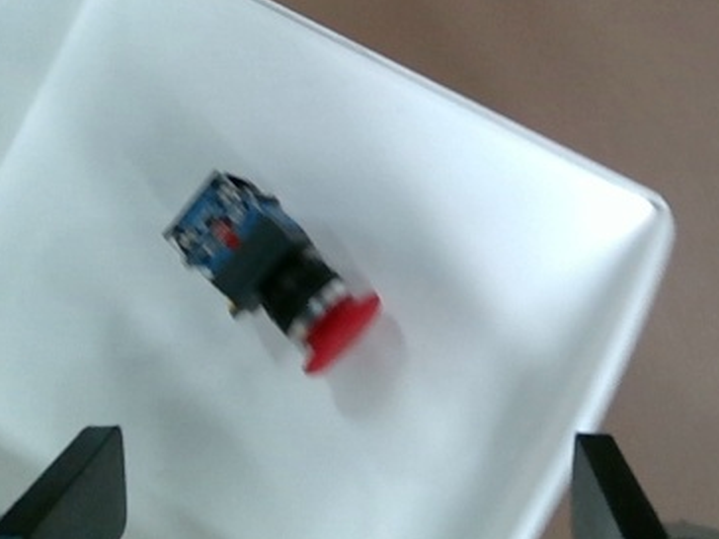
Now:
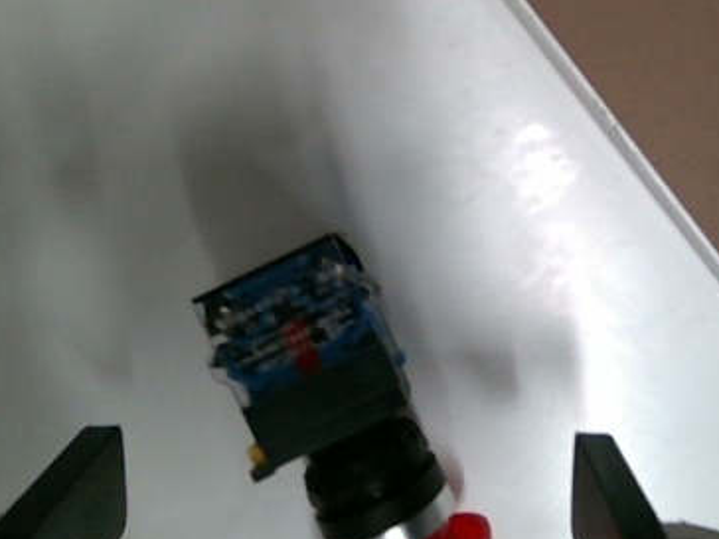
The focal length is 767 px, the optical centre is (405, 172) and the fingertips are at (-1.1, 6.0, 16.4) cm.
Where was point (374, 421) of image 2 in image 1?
[279, 255]
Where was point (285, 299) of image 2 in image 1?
[209, 215]
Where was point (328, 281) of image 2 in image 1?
[227, 196]
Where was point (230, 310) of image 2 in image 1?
[185, 234]
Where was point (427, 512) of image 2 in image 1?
[325, 287]
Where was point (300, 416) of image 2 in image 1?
[241, 270]
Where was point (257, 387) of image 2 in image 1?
[214, 267]
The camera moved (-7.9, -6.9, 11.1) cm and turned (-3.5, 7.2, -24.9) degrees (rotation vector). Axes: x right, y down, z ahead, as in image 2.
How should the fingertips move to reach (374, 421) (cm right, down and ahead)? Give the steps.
Match in image 1: (279, 255)
Lens distortion: small
Without the rotation = (279, 255) rotated by (3.5, -7.2, 24.9) degrees = (167, 128)
Disparity in y = 128 − 421 = -293 px
Pixels from centre = 128 − 172 = -44 px
Depth = (focal length × move down − pixels from centre × move ahead) ÷ disparity = (767 × (-6.9) − (-44) × 11.1) ÷ (-293) = (-5292.3 − (-488.4)) ÷ (-293) = -4803.9 ÷ (-293) = 16.4 cm
Right of the camera = (x − centre x) × depth ÷ focal length = (374 − 405) × 16.4 ÷ 767 = -0.7 cm
Down from the camera = (y − centre y) × depth ÷ focal length = (421 − 172) × 16.4 ÷ 767 = 5.3 cm
From the fingertips = (right, down, depth) − fingertips = (-0.7, 5.3, 16.4) − (-1.1, 6.0, 16.4) = (0.4, -0.7, 0.0) cm
Between the fingers? yes
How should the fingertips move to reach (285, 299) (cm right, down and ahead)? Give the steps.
Match in image 1: (209, 215)
Lens distortion: small
Without the rotation = (209, 215) rotated by (3.5, -7.2, 24.9) degrees = (115, 59)
Disparity in y = 59 − 299 = -240 px
Pixels from centre = 59 − 172 = -113 px
Depth = (focal length × move down − pixels from centre × move ahead) ÷ disparity = (767 × (-6.9) − (-113) × 11.1) ÷ (-240) = (-5292.3 − (-1254.3)) ÷ (-240) = -4038 ÷ (-240) = 16.8 cm
Right of the camera = (x − centre x) × depth ÷ focal length = (285 − 405) × 16.8 ÷ 767 = -2.6 cm
Down from the camera = (y − centre y) × depth ÷ focal length = (299 − 172) × 16.8 ÷ 767 = 2.8 cm
From the fingertips = (right, down, depth) − fingertips = (-2.6, 2.8, 16.8) − (-1.1, 6.0, 16.4) = (-1.5, -3.2, 0.4) cm
Between the fingers? no
